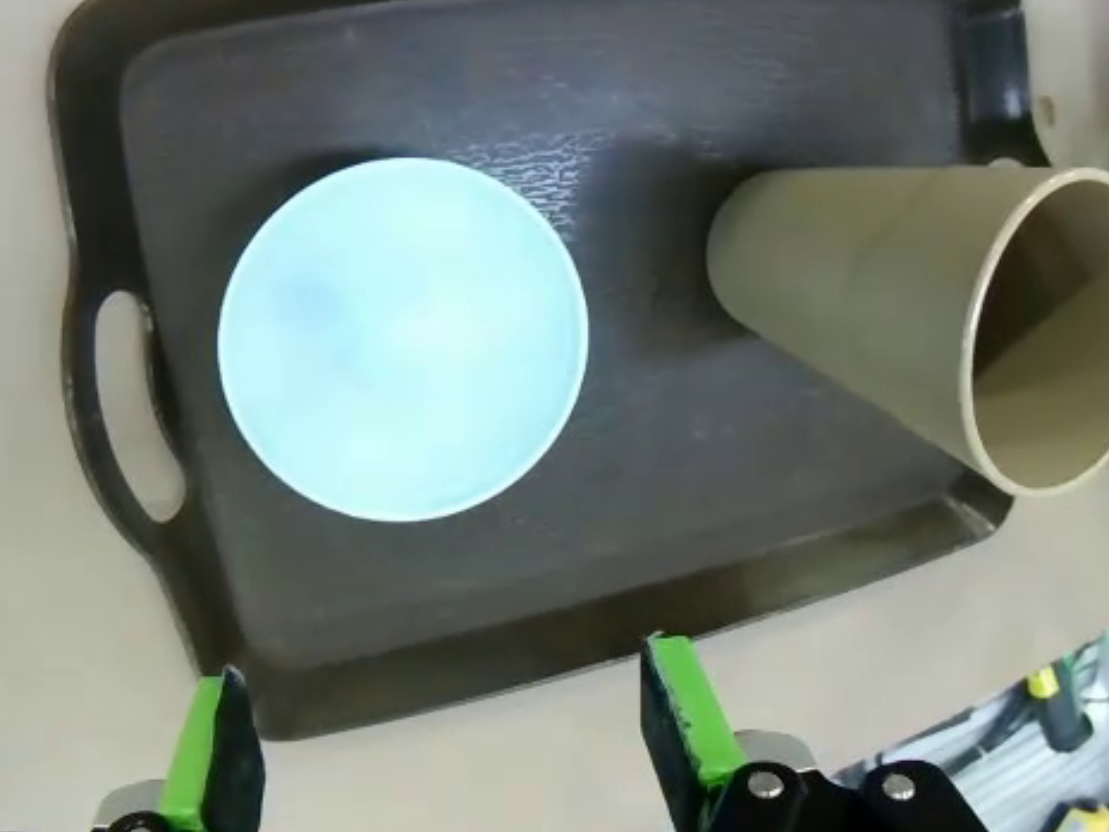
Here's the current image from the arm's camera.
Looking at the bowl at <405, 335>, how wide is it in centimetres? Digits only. 11.4
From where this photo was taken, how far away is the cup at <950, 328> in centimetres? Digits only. 18.4
